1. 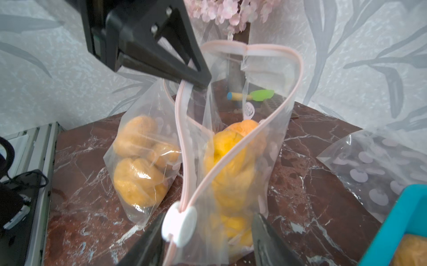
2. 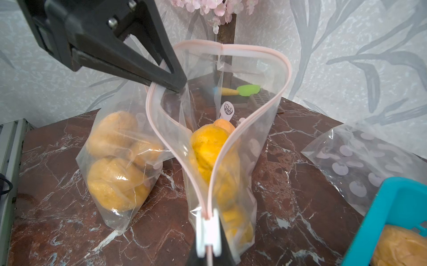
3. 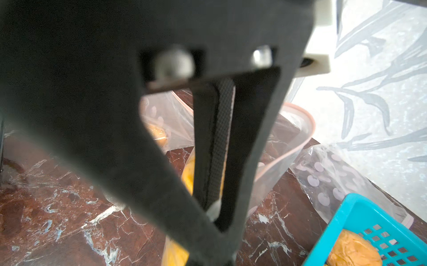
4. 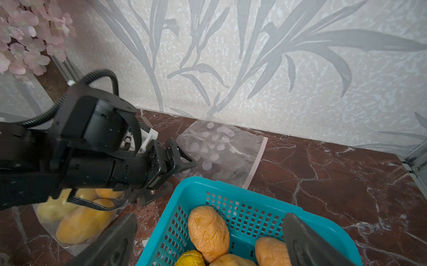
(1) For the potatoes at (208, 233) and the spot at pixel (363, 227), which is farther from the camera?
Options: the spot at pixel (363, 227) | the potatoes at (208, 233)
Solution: the spot at pixel (363, 227)
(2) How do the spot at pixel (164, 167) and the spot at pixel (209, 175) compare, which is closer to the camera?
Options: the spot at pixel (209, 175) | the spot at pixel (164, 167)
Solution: the spot at pixel (164, 167)
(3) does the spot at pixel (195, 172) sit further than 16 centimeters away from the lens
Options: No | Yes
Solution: Yes
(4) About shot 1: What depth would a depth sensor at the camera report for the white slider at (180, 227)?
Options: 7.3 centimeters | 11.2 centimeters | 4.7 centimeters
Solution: 7.3 centimeters
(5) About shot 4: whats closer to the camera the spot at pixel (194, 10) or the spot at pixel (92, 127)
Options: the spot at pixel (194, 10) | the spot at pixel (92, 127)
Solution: the spot at pixel (92, 127)
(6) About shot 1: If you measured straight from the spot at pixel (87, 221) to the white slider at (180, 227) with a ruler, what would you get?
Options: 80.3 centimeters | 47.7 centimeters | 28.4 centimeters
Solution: 28.4 centimeters
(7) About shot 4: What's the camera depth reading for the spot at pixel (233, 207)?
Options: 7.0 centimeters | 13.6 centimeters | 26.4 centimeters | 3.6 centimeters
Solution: 26.4 centimeters
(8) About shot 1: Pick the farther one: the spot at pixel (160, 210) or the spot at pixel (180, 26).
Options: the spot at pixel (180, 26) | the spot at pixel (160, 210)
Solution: the spot at pixel (160, 210)
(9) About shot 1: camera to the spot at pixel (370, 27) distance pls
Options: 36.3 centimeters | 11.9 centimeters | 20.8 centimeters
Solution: 36.3 centimeters
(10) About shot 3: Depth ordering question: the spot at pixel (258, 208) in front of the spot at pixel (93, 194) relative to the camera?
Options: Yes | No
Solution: No
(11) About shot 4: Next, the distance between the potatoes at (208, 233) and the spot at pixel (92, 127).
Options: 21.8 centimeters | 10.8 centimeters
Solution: 21.8 centimeters
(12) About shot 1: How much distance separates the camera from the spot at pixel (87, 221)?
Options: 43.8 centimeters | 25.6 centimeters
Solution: 25.6 centimeters
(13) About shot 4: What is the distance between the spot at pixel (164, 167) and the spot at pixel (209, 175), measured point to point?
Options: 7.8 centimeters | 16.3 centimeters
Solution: 16.3 centimeters
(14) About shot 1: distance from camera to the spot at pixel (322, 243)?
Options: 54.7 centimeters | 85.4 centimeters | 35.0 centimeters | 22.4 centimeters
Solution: 22.4 centimeters
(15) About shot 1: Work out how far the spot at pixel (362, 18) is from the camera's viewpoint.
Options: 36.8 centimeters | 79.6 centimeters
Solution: 36.8 centimeters
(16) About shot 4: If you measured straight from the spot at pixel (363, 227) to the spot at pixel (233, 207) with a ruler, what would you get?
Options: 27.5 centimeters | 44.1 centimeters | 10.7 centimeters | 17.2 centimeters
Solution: 27.5 centimeters
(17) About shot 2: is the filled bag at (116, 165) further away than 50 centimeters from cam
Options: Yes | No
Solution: No
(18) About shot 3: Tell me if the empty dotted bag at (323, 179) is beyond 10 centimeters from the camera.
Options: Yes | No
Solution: Yes
